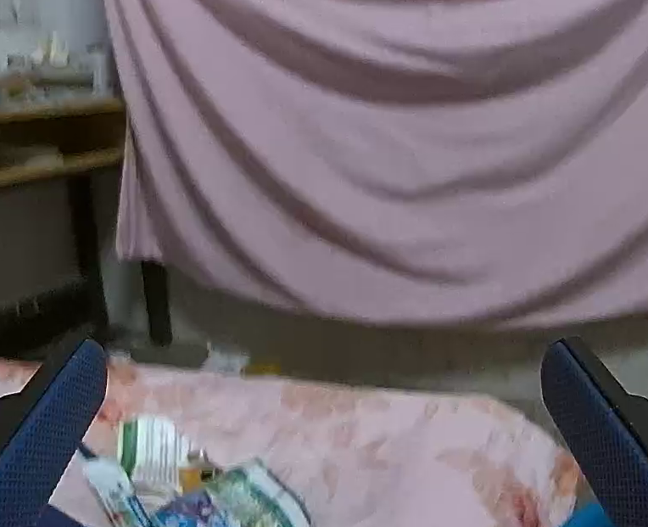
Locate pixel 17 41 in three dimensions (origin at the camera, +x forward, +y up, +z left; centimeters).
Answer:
(118.8, 59.6, 87.2)

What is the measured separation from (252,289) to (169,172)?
33.9 centimetres

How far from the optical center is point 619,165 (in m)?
0.855

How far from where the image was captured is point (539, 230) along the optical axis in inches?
37.01

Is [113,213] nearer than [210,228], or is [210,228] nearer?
[210,228]

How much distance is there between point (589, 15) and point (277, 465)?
92.0 cm

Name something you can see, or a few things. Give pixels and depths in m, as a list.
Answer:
- trash wrappers [203, 522]: 0.226 m
- blanket [407, 471]: 0.273 m
- hanging sheet [492, 98]: 0.937 m

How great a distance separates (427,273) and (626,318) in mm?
462

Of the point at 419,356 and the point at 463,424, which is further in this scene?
the point at 419,356

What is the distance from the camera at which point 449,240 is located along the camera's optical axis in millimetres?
1008

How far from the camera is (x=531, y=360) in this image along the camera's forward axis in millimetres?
1105

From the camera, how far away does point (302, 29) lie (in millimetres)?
1014

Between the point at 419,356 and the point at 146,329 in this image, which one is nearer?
the point at 419,356

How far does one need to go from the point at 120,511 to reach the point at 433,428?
187 millimetres

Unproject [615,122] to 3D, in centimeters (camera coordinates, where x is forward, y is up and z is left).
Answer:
(84.9, 24.7, -55.3)

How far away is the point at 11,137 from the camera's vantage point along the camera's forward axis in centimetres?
103.8

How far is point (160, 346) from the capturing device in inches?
57.43

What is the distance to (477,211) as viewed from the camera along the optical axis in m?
0.985
